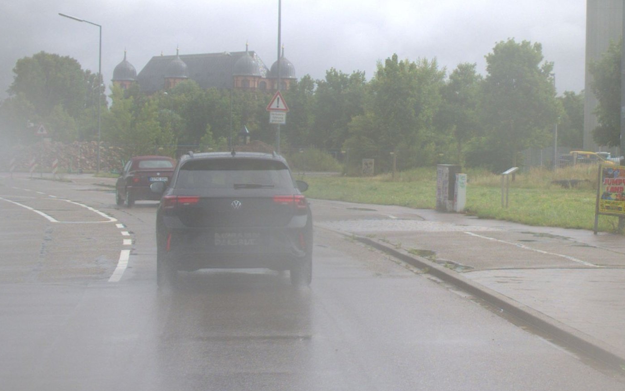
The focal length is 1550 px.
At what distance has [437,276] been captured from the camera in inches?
766

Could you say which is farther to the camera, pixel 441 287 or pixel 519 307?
pixel 441 287

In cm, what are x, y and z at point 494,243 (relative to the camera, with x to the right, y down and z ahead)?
(286, 75, 2431)

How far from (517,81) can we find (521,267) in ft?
178

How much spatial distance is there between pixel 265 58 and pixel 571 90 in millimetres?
21506

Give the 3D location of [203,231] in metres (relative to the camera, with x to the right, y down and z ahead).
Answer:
(-1.17, 0.38, 16.56)

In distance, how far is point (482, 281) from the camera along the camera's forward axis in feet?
57.4

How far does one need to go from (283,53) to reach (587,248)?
34038 millimetres

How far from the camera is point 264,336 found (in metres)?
16.6

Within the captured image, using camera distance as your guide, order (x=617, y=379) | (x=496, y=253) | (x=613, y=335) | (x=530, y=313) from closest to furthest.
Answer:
1. (x=617, y=379)
2. (x=613, y=335)
3. (x=530, y=313)
4. (x=496, y=253)

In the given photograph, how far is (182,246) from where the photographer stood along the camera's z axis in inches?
652

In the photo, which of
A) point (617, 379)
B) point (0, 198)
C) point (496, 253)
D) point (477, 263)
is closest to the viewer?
point (617, 379)

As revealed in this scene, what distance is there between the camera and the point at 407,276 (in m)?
19.2

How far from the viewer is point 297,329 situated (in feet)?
54.7

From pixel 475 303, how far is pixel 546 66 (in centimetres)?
5753

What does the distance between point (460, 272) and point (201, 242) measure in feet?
12.3

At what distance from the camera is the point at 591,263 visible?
19.9 meters

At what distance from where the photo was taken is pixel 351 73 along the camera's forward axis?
56.0 metres

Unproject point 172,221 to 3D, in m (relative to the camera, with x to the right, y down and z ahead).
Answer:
(-1.50, 0.27, 16.56)

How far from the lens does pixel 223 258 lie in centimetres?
1651

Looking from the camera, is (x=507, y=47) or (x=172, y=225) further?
(x=507, y=47)

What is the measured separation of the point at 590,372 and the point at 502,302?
499 cm

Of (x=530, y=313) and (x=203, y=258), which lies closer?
(x=530, y=313)
